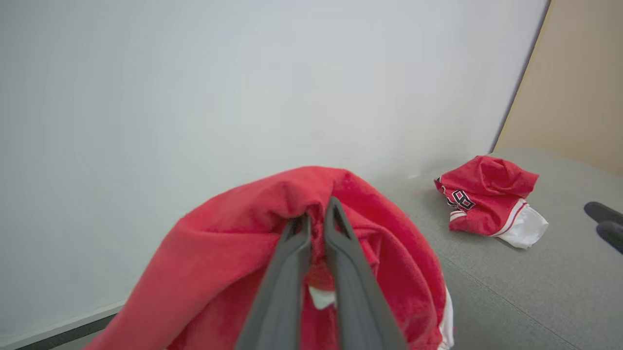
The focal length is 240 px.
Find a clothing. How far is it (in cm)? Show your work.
Location: (485, 188)
Edges: (483, 234), (502, 159)
Size in pixels = √((502 - 483)² + (234 - 159)²) = 77 px
Real size ≈ 15.1 cm
Depth = focal length · real size / size in pixels = 240 · 15.1 / 77 = 47.1 cm
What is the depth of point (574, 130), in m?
1.069
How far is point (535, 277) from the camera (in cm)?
38.4
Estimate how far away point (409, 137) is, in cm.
97.1
